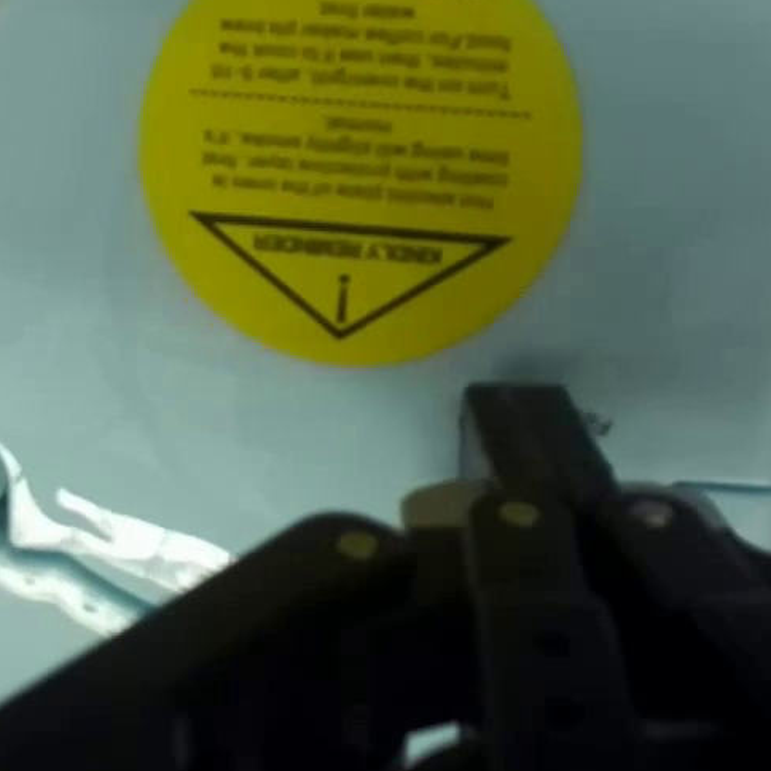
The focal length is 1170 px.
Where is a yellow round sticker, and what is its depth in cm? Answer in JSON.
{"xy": [363, 105], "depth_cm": 17.2}
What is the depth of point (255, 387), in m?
0.18
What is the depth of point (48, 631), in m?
0.20
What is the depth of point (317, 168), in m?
0.17
